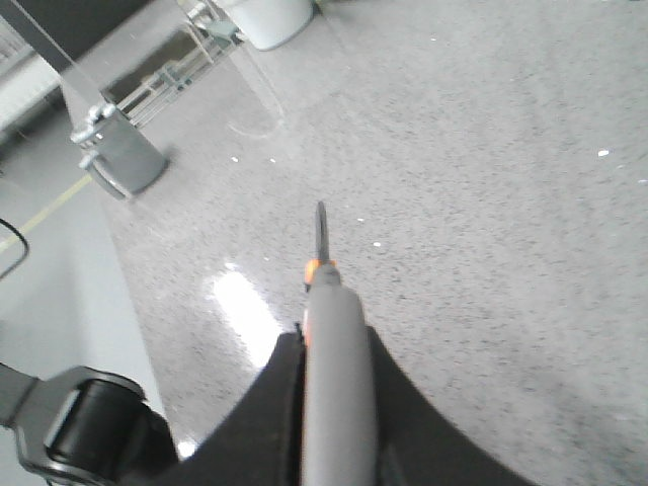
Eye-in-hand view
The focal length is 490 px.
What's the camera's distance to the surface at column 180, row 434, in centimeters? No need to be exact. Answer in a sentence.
The surface at column 180, row 434 lies at roughly 44 centimeters from the camera.
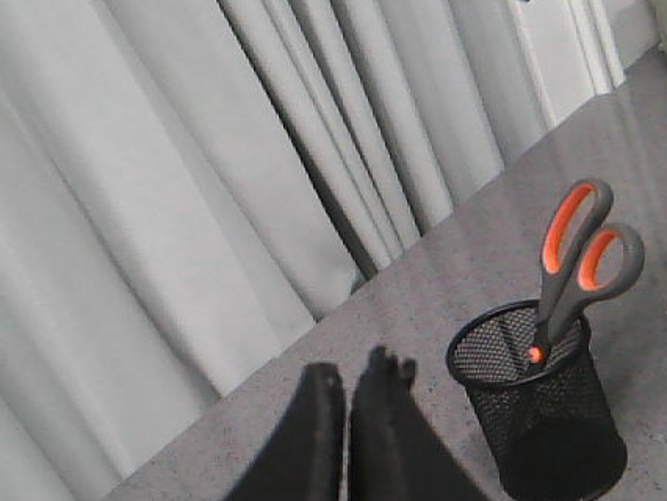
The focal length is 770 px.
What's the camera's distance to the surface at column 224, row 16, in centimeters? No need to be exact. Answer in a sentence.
The surface at column 224, row 16 lies at roughly 77 centimeters from the camera.
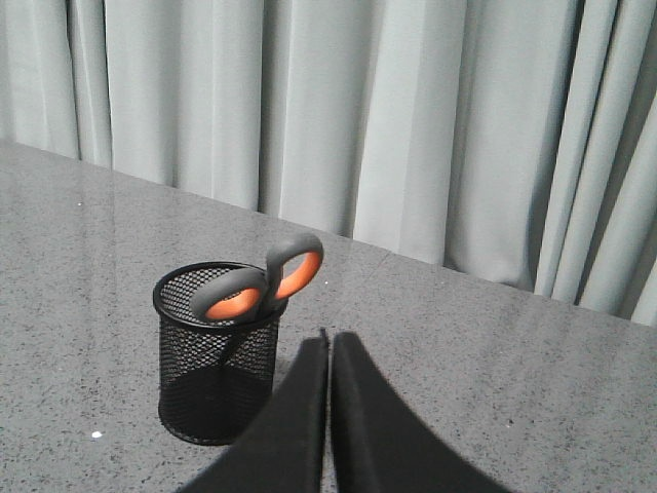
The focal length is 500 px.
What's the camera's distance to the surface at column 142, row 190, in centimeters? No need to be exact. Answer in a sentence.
The surface at column 142, row 190 lies at roughly 76 centimeters from the camera.
